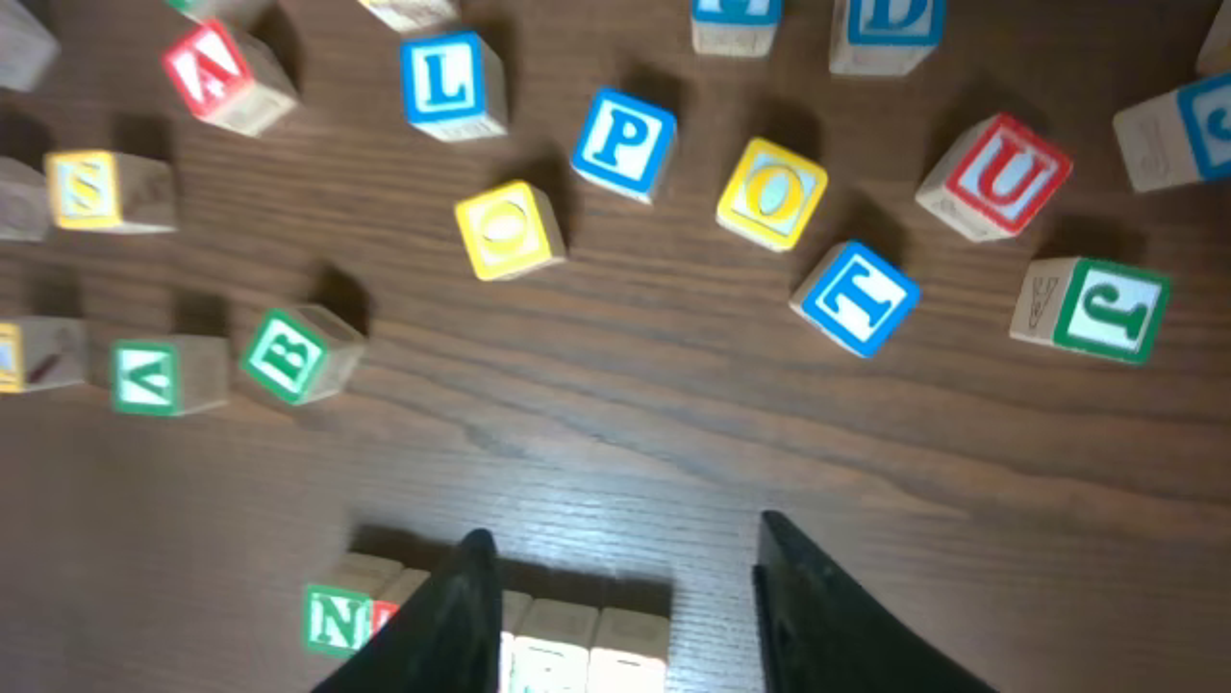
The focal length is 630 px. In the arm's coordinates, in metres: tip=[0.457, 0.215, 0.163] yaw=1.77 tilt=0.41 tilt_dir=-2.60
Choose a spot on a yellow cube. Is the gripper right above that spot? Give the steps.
Yellow cube: at (776, 189)
Spot straight below the gripper: (668, 412)
Error right in the picture ≈ 0.038 m
Error up in the picture ≈ 0.083 m
Picture right, in the arm's axes = (cos(yaw), sin(yaw)) = (cos(1.77), sin(1.77)) = (-0.198, 0.980)
Picture up, in the arm's axes = (-sin(yaw), cos(yaw)) = (-0.980, -0.198)
Move = error right × picture right + error up × picture up = 0.038 × (-0.198, 0.980) + 0.083 × (-0.980, -0.198) = (-0.089, 0.021) m
New position = tip + move = (0.457, 0.215) + (-0.089, 0.021) = (0.368, 0.236) m
Distance to move = √((-0.089)² + 0.021²) = 0.091 m
Lined up (within 0.02 m)? 0.091 ≥ 0.02, so no
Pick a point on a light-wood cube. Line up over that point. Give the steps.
Light-wood cube: at (45, 345)
Spot straight below the gripper: (668, 412)
Error right in the picture ≈ -0.278 m
Error up in the picture ≈ 0.024 m
Picture right, in the arm's axes = (cos(yaw), sin(yaw)) = (cos(1.77), sin(1.77)) = (-0.198, 0.980)
Picture up, in the arm's axes = (-sin(yaw), cos(yaw)) = (-0.980, -0.198)
Move = error right × picture right + error up × picture up = -0.278 × (-0.198, 0.980) + 0.024 × (-0.980, -0.198) = (0.032, -0.277) m
New position = tip + move = (0.457, 0.215) + (0.032, -0.277) = (0.489, -0.062) m
Distance to move = √(0.032² + (-0.277)²) = 0.279 m
Lined up before the move (within 0.02 m)? 0.279 ≥ 0.02, so no
